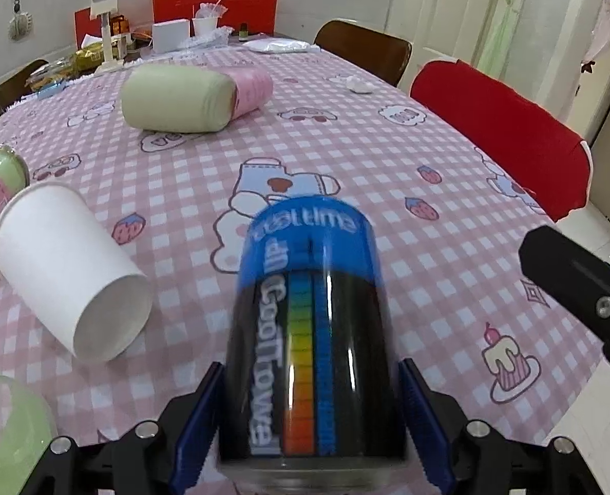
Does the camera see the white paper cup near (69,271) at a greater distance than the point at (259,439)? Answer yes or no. Yes.
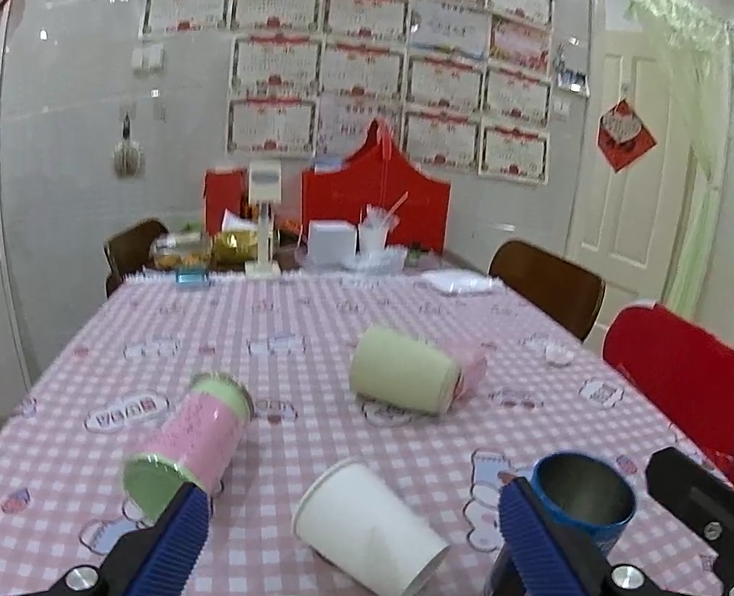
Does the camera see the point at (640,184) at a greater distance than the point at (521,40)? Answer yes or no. Yes.
